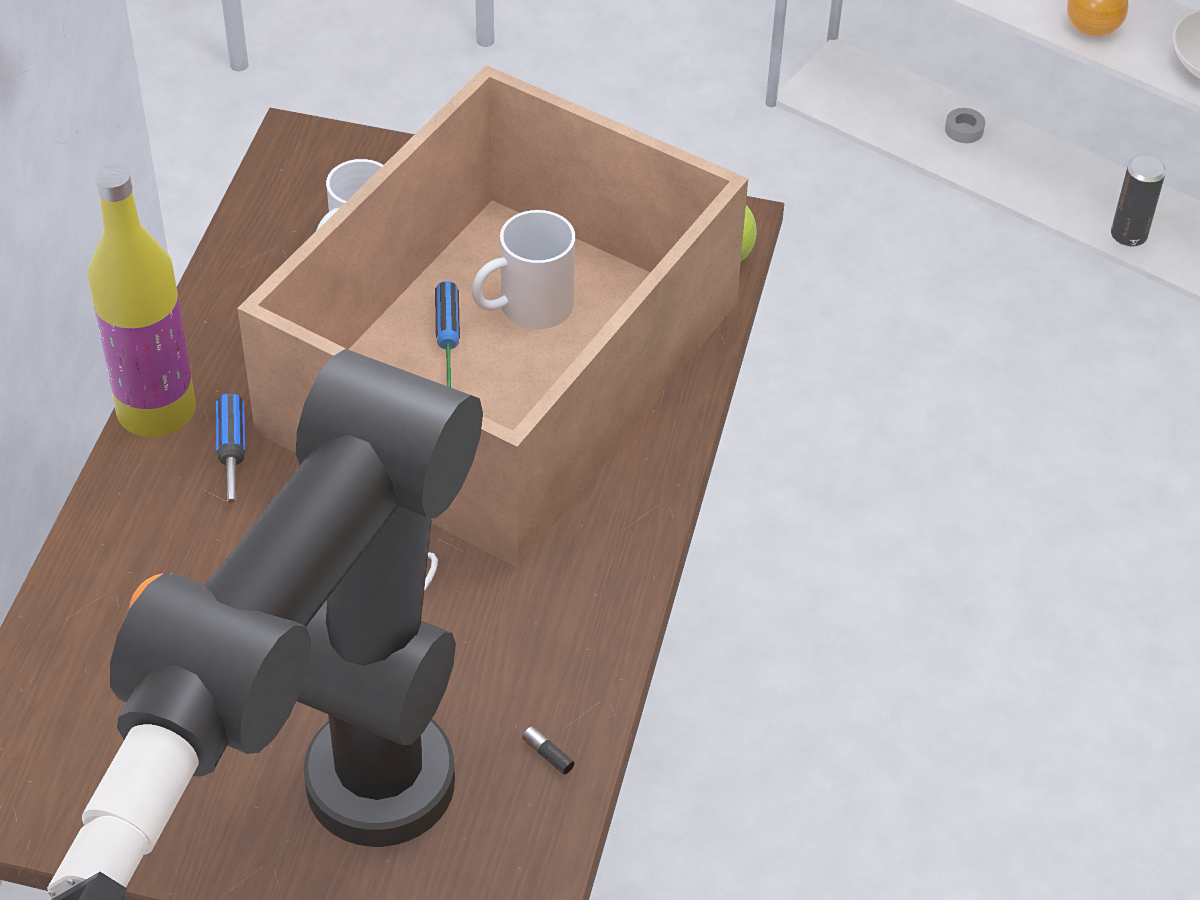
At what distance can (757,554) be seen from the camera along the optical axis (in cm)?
295.0

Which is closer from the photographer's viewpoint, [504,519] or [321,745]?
[321,745]

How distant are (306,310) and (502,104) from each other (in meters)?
0.312

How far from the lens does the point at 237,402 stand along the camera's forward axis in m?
2.200

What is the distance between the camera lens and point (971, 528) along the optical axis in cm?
298.4

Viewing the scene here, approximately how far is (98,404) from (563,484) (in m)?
0.737

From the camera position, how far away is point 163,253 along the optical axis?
2.078 metres

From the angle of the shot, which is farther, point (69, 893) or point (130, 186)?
point (130, 186)

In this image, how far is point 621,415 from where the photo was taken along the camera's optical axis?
85.64 inches

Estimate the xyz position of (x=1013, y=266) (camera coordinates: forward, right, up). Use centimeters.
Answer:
(329.6, 58.8, 26.1)

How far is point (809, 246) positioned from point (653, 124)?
1.105ft

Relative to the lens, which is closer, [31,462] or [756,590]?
[31,462]

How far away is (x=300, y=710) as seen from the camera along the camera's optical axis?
200.3cm

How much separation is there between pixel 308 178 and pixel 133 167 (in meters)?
0.258

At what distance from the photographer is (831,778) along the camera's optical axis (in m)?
2.734

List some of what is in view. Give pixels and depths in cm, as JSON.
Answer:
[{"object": "mug", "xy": [533, 270], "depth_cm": 223.6}, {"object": "screwdriver", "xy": [447, 320], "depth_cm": 227.3}]

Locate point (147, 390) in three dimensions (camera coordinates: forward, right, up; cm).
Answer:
(215.1, -42.0, 5.5)

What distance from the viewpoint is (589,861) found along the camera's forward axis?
1912 millimetres
